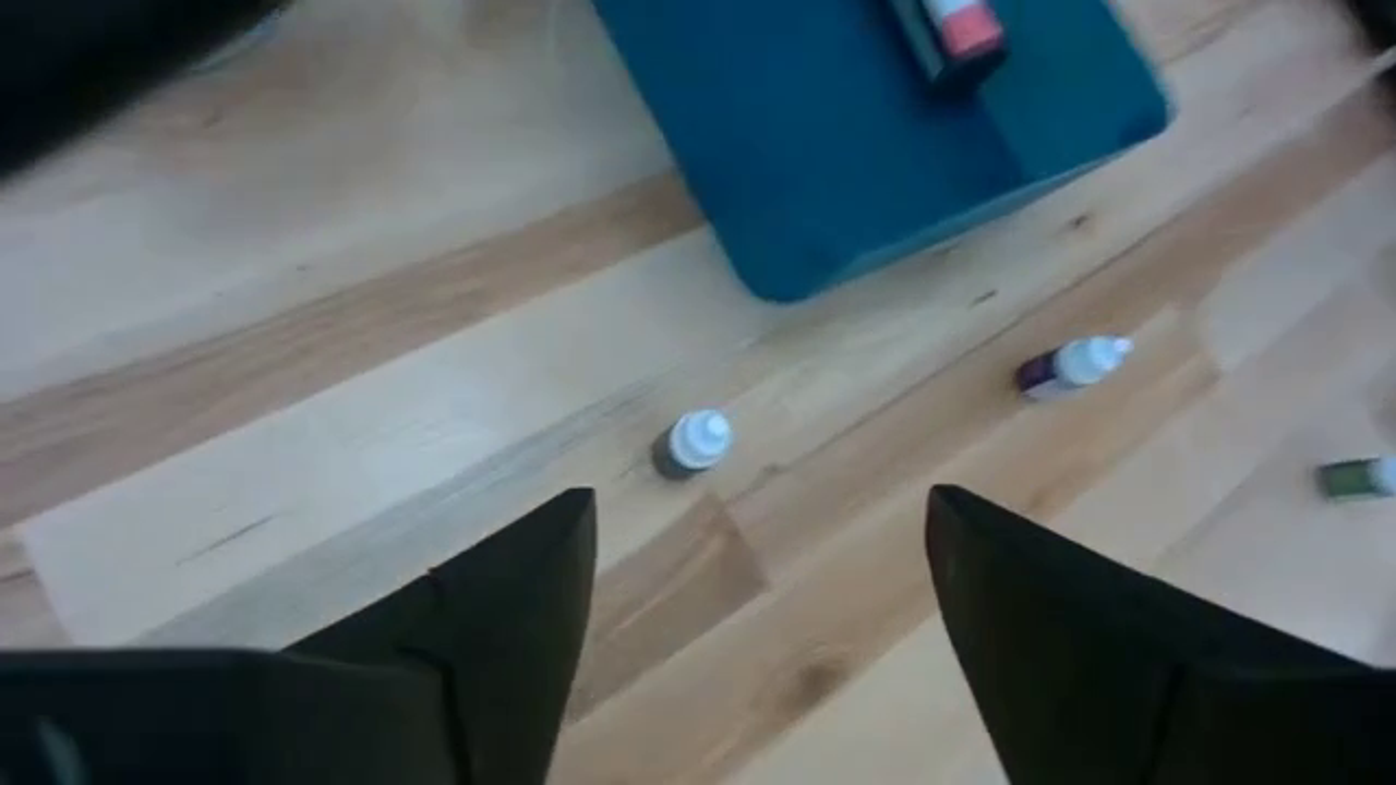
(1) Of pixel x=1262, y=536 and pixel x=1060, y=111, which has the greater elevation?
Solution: Pixel x=1060, y=111
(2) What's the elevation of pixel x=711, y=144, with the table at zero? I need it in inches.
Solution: Approx. 1.1 inches
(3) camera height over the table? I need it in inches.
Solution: Approx. 9.6 inches
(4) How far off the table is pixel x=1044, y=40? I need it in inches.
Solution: Approx. 1.6 inches
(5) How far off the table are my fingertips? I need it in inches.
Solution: Approx. 5.5 inches
